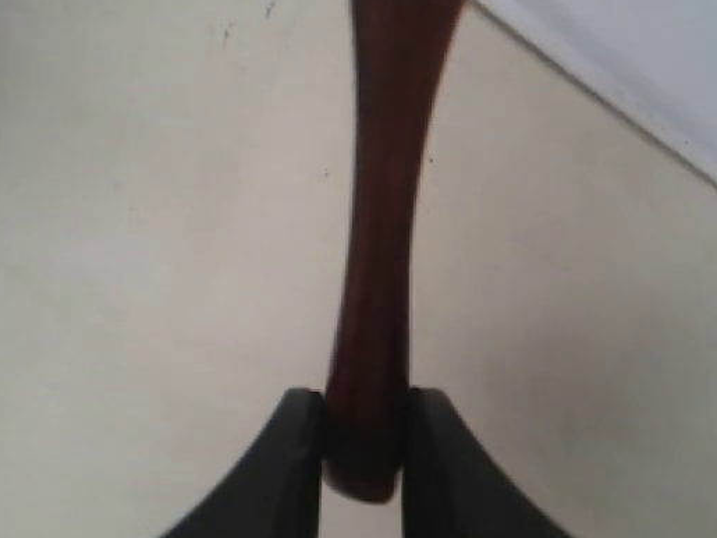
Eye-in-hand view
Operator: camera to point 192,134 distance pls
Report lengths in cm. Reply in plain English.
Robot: About 20 cm.
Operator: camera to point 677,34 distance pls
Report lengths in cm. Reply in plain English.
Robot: About 25 cm.
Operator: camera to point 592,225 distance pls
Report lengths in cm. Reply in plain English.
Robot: About 26 cm.
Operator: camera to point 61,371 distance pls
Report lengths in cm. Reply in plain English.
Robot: About 21 cm.
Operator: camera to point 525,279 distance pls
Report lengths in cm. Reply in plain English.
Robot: About 26 cm.
